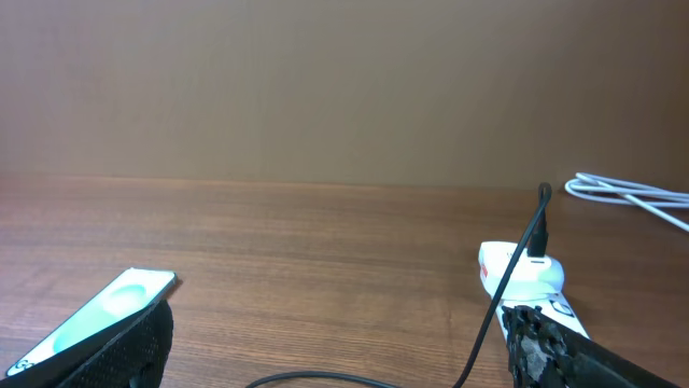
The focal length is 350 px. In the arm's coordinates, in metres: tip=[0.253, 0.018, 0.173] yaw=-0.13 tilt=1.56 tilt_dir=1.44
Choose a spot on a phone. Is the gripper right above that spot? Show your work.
Phone: at (140, 286)
Where the gripper would land: below the image
Gap right in the image ~ -0.225 m
Gap up in the image ~ 0.228 m
Image right, in the arm's axes = (cos(yaw), sin(yaw)) = (cos(-0.13), sin(-0.13)) = (0.992, -0.130)
Image up, in the arm's axes = (-sin(yaw), cos(yaw)) = (0.130, 0.992)
Move = gap right * image right + gap up * image up = -0.225 * (0.992, -0.130) + 0.228 * (0.130, 0.992) = (-0.194, 0.255) m
Target = tip + move = (0.253, 0.018) + (-0.194, 0.255) = (0.059, 0.273) m
Distance to move = sqrt((-0.194)**2 + 0.255**2) = 0.320 m
Lined up (within 0.02 m)? 0.320 >= 0.02, so no
